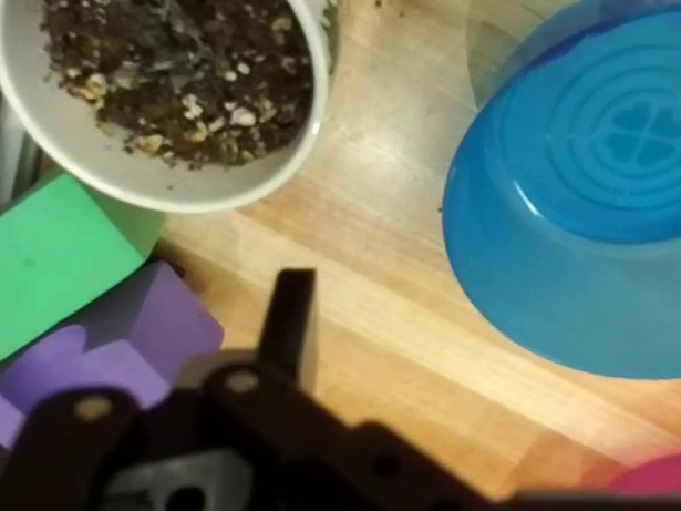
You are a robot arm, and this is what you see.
(1) How much distance separates the camera from the spot at pixel (679, 408)?
a. 62.8 cm b. 31.5 cm
Solution: b.
(2) What's the depth of the green block at (21, 274) in this frame?
a. 11.7 cm b. 54.5 cm c. 25.3 cm d. 117.4 cm
Solution: c.
(3) How far is the blue bowl at (680, 290) from me, looking through this camera?
a. 52.5 cm b. 26.7 cm c. 19.0 cm d. 37.5 cm
Solution: b.
(4) Would you say the purple block at (99, 347) sits under 30 cm away from the camera?
a. No b. Yes
Solution: b.
(5) Estimate the camera's range to the spot at pixel (37, 284).
a. 42.9 cm b. 15.2 cm c. 25.5 cm
Solution: c.
(6) In this picture, how far from the camera is the spot at pixel (676, 385)?
a. 52.5 cm b. 89.5 cm c. 30.8 cm
Solution: c.
(7) What's the z-distance of the spot at pixel (468, 243) from the camera?
a. 45.4 cm b. 23.0 cm
Solution: b.
